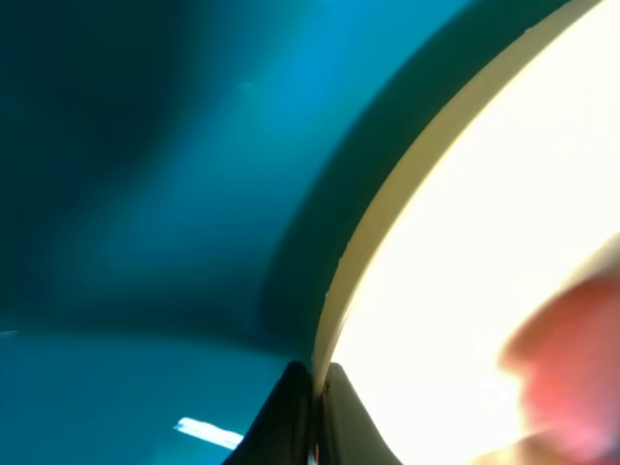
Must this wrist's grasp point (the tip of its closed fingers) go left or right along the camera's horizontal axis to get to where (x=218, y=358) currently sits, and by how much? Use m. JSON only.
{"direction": "left", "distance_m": 0.021}

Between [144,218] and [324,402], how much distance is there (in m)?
0.046

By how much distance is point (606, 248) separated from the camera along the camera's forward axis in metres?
0.123

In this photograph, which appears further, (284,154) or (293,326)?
(293,326)

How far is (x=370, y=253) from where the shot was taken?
0.086 m

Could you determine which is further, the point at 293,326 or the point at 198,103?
the point at 293,326

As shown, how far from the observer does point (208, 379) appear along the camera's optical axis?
100 millimetres

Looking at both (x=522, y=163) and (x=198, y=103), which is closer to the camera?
(x=198, y=103)

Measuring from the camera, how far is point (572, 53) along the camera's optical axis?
0.090 meters

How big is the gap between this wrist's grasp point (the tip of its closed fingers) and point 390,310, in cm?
2.6

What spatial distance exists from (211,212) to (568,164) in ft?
0.288

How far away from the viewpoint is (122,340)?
0.086 m

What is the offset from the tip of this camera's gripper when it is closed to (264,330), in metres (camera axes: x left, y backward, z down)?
(0.011, -0.003, -0.011)

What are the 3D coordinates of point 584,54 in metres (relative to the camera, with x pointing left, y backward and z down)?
(-0.060, -0.091, -0.039)

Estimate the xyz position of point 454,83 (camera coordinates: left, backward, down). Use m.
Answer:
(-0.029, -0.084, -0.030)

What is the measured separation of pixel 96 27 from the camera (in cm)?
5.9

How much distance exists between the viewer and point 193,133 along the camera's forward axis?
0.070m

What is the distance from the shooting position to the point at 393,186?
86 millimetres

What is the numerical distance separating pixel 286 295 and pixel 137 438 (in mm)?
52

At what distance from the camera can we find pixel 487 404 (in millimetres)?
124

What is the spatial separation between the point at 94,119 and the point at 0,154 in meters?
0.015

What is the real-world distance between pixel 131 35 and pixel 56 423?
0.270ft

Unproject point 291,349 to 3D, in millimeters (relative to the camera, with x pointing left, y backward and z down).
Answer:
(5, -104, 29)

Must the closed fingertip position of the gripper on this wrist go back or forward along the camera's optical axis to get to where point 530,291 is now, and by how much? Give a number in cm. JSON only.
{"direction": "forward", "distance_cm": 2.4}

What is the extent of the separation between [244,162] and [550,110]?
7.1cm
